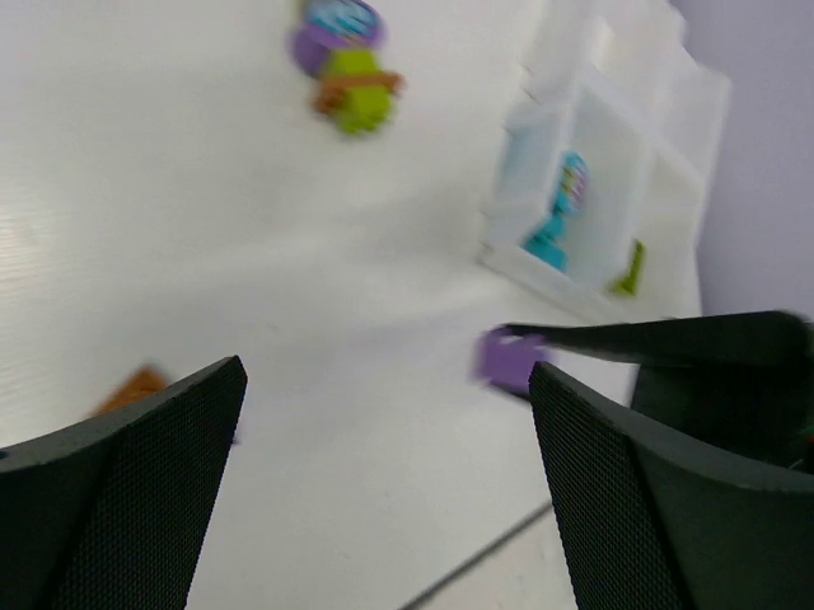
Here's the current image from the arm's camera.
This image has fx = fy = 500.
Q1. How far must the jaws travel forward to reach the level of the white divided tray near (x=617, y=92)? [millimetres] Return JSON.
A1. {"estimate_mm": 365}

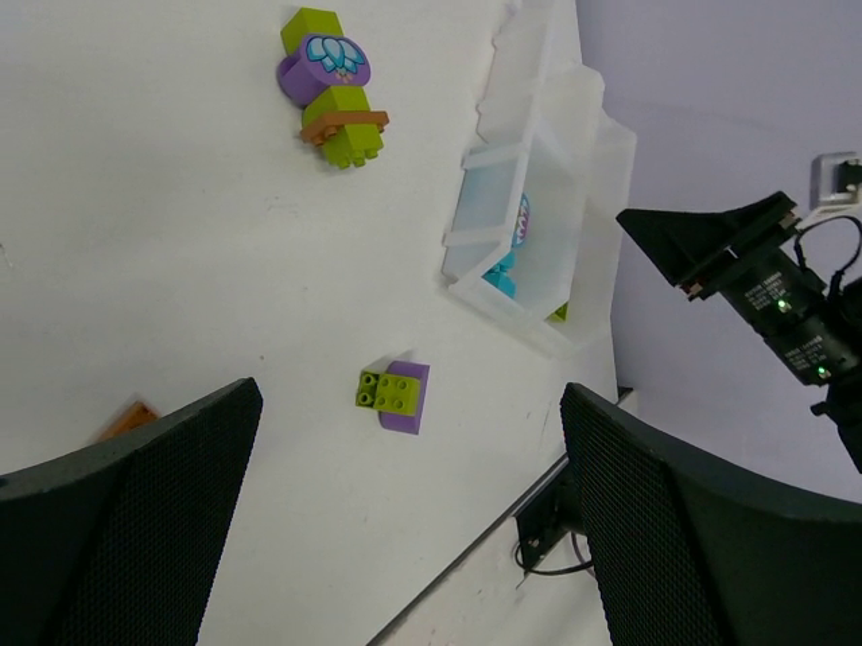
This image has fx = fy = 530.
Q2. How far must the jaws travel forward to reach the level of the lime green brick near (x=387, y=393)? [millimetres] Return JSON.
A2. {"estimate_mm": 156}

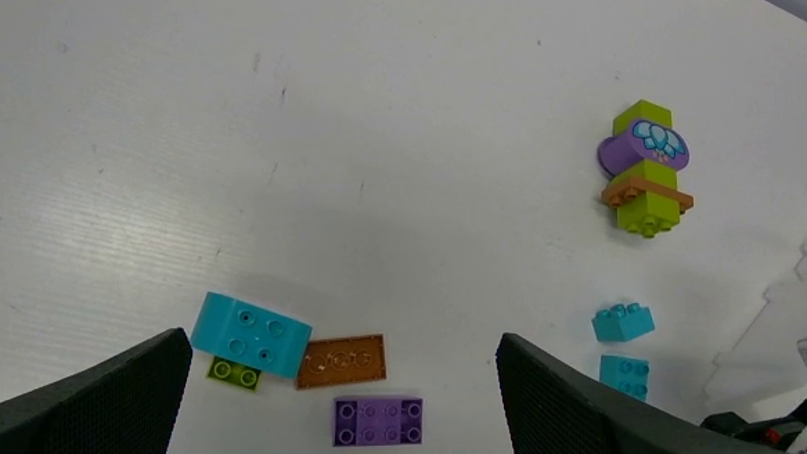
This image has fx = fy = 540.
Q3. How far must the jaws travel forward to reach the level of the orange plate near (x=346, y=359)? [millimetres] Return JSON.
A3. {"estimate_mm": 111}

